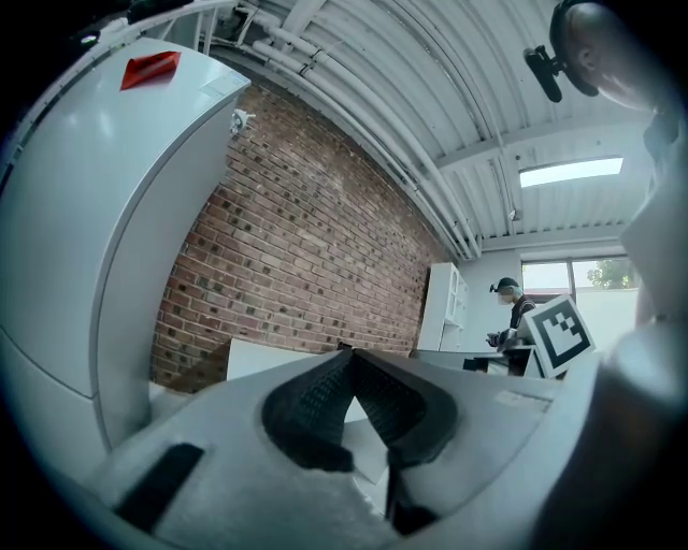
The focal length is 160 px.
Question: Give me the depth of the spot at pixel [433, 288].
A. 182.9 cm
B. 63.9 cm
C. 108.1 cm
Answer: A.

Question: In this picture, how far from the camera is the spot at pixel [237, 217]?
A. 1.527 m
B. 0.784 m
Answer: B.

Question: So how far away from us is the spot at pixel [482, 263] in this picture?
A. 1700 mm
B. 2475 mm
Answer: B.

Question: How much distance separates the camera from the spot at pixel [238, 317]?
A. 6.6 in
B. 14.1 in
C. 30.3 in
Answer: C.

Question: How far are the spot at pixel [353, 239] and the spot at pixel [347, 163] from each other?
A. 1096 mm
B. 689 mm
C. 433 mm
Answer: B.

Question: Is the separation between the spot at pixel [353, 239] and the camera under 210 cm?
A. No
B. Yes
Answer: B.

